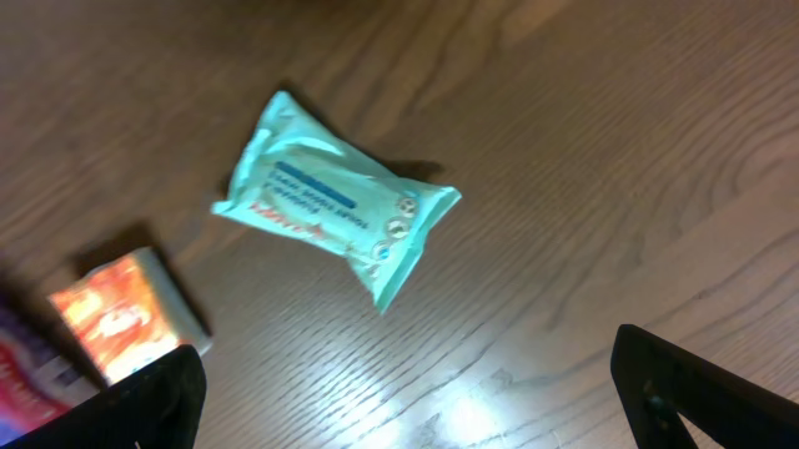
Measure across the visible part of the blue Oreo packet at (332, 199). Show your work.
Real size ≈ 11.7 cm
Endpoints: (246, 148), (421, 252)
Size in pixels = sqrt((421 - 246)^2 + (252 - 148)^2) = 204 px
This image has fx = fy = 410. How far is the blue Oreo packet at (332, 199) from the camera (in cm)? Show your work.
Distance = focal length * real size / size in pixels = 410 * 11.7 / 204 = 23.5 cm
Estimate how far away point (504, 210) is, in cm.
27.3
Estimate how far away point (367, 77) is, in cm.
25.3
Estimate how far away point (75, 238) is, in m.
0.245
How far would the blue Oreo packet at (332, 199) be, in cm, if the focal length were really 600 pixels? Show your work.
Distance = focal length * real size / size in pixels = 600 * 11.7 / 204 = 34.4 cm
